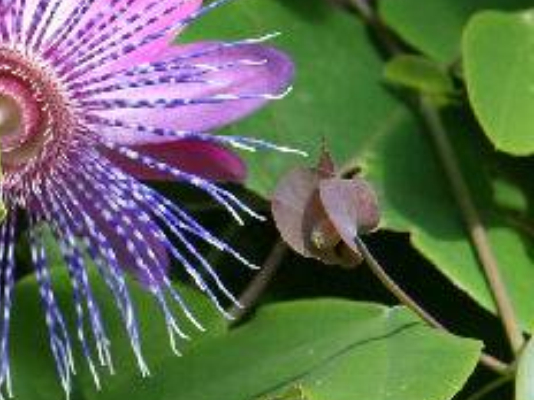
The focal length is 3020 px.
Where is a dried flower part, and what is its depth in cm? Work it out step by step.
Pixel: (325, 212)
Edges: (281, 178), (360, 254)
Size in pixels = √((360 - 281)² + (254 - 178)²) = 110 px
Actual size ≈ 1.4 cm
Distance = focal length × actual size / size in pixels = 3020 × 1.4 / 110 = 38.4 cm
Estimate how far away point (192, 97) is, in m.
0.388
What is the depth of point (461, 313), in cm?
41.4
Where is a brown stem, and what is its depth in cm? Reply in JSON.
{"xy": [447, 166], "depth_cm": 41.5}
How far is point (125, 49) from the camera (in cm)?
39.1
